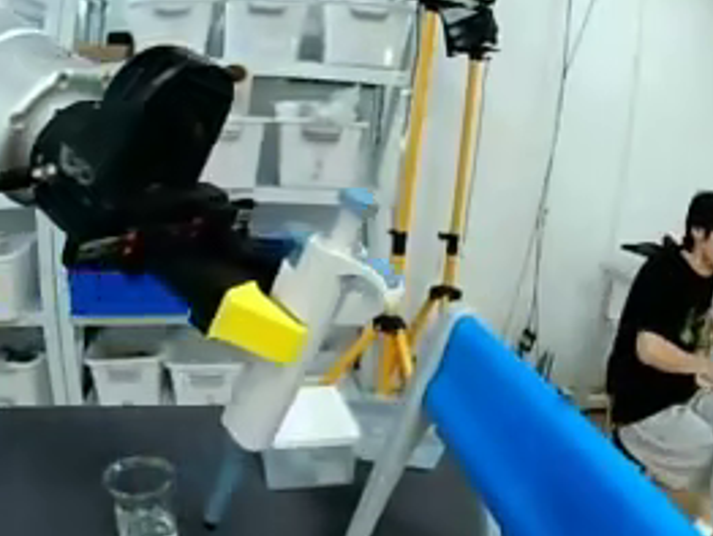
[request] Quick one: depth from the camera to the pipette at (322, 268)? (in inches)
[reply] 9.8
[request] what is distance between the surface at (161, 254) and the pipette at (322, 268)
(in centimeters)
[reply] 7.7
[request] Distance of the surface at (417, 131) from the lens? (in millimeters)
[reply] 1763
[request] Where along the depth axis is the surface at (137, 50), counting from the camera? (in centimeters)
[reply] 175.1
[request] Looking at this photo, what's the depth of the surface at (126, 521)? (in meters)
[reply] 0.447
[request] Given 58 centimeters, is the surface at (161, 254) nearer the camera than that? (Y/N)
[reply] Y
